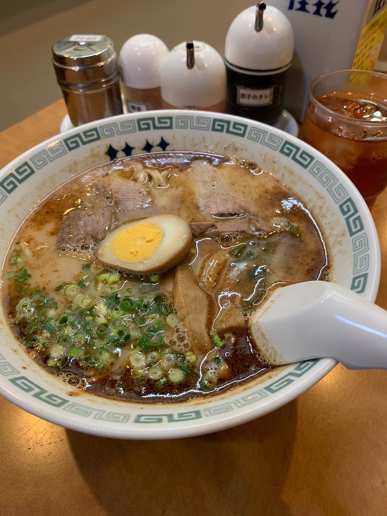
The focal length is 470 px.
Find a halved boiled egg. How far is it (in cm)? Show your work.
Position in the image: (147, 244)
Edges: (97, 254), (191, 235)
Size in the image = sqrt((191 - 97)^2 + (254 - 235)^2) = 96 px
Physical size: about 6.1 cm
Distance = focal length * physical size / size in the image = 470 * 6.1 / 96 = 29.9 cm
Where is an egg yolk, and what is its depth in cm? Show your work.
Position in the image: (137, 242)
Edges: (113, 252), (163, 231)
Size in the image = sqrt((163 - 113)^2 + (252 - 231)^2) = 54 px
Physical size: about 3.5 cm
Distance = focal length * physical size / size in the image = 470 * 3.5 / 54 = 30.5 cm
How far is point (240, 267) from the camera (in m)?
0.297
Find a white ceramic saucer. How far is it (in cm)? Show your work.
Position in the image: (281, 123)
Edges: (60, 123), (296, 123)
Size in the image = 296 - 60 = 236 px
Physical size: about 20.4 cm
Distance = focal length * physical size / size in the image = 470 * 20.4 / 236 = 40.6 cm
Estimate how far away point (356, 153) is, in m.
0.321
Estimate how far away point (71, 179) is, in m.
0.346
